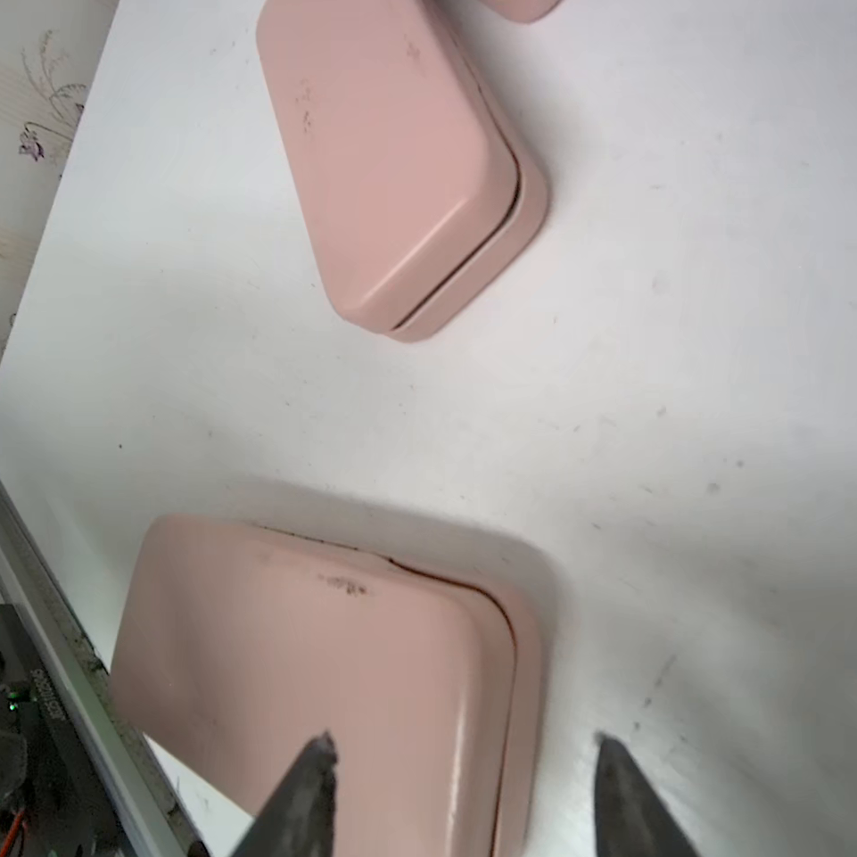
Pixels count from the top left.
Q: Measure the gap from the fingertips to the pink case located at (281, 639).
A: around 91 millimeters
